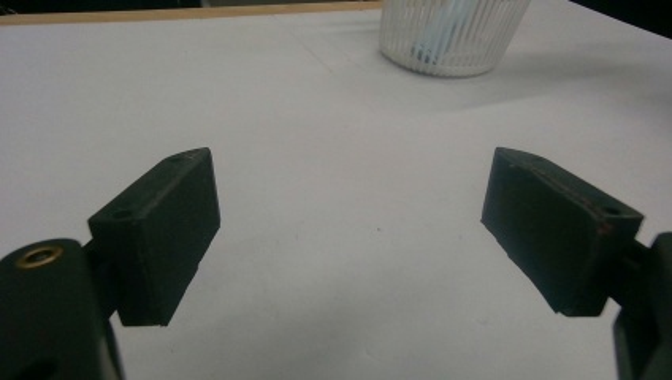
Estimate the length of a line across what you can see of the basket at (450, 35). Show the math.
True size ≈ 12.0 cm
Opposite edges: (379, 38), (511, 38)
Size in the image = 511 − 379 = 132 px
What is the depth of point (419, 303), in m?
0.150
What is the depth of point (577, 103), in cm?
31.2
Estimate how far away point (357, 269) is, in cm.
15.8
